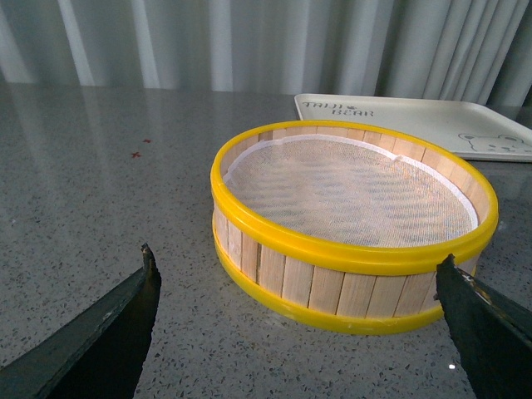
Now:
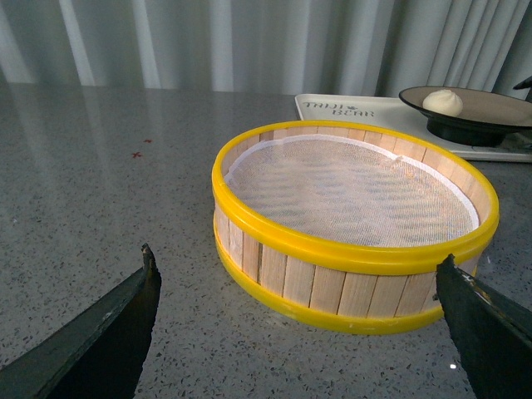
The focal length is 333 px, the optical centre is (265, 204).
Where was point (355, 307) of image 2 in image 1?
[354, 308]
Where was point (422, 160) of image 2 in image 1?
[421, 160]
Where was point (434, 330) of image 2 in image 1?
[433, 330]
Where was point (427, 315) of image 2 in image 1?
[426, 315]
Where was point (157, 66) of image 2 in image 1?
[156, 65]
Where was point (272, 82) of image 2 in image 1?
[271, 82]
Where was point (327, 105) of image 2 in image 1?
[326, 104]
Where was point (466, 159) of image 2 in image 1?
[466, 158]
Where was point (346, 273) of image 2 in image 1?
[344, 273]
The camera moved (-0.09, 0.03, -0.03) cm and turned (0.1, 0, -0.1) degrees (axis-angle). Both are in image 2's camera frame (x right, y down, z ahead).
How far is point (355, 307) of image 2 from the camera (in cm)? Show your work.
Same point in image 1: (354, 308)
Lens distortion: small
With the camera's turn undone = (354, 308) rotated by (-0.1, 0, 0.1) degrees = (354, 309)
Shift in y = 309 - 307 = 2 px, too small to triangulate
Depth by eye ≈ 19.7 cm
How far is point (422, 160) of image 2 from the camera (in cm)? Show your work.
Same point in image 1: (421, 160)
Lens distortion: small
With the camera's turn undone = (421, 160) rotated by (-0.1, 0, 0.1) degrees = (421, 161)
Shift in x = 421 - 422 = -1 px, too small to triangulate
Depth by eye ≈ 32.3 cm
